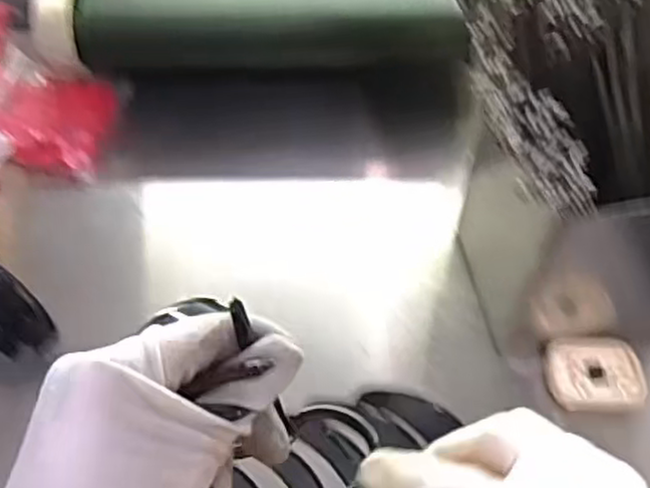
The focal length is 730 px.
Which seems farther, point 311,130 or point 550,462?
point 311,130

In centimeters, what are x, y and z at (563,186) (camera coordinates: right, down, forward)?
(13.6, -3.3, 41.8)

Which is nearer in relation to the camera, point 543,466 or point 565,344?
point 543,466

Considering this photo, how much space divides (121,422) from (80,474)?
0.75 inches

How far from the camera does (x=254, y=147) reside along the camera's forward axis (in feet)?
2.64

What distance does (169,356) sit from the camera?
23.8 cm

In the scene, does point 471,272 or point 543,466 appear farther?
point 471,272

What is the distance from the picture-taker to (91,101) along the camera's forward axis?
79.4 centimetres

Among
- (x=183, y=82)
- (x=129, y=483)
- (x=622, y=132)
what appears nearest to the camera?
(x=129, y=483)

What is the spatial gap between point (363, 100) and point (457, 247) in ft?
0.67

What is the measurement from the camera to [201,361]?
24.7cm

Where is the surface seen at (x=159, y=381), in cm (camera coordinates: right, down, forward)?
(-5.3, 4.4, 23.4)

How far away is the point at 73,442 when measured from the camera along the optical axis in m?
0.22

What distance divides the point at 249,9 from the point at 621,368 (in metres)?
0.51

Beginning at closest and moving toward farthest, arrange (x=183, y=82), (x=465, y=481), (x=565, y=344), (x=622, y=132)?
(x=465, y=481)
(x=622, y=132)
(x=565, y=344)
(x=183, y=82)

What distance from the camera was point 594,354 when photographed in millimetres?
624

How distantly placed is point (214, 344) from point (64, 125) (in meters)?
0.60

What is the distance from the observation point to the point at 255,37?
2.560 ft

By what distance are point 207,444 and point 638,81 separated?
43.1 centimetres

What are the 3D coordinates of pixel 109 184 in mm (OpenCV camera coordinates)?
(-228, -63, 765)

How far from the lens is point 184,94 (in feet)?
2.57

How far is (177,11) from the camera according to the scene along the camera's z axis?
762 millimetres
